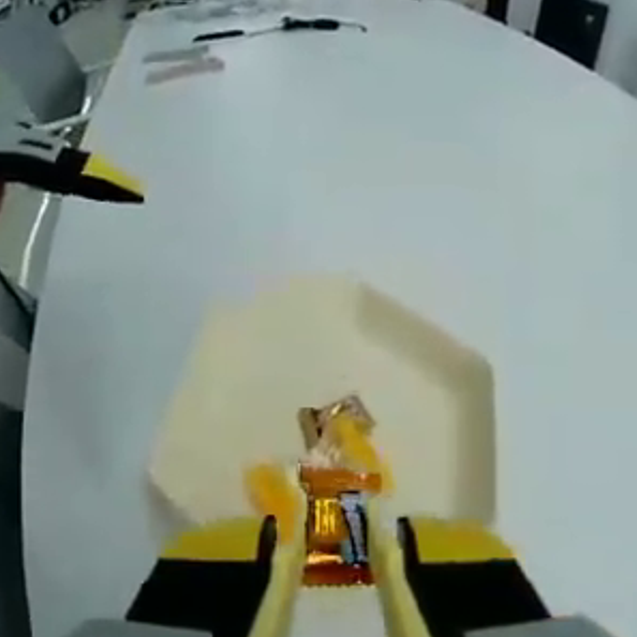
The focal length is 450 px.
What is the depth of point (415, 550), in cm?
8.8
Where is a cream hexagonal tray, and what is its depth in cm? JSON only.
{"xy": [314, 339], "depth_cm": 32.8}
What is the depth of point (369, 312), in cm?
32.8
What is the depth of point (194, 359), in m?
0.281
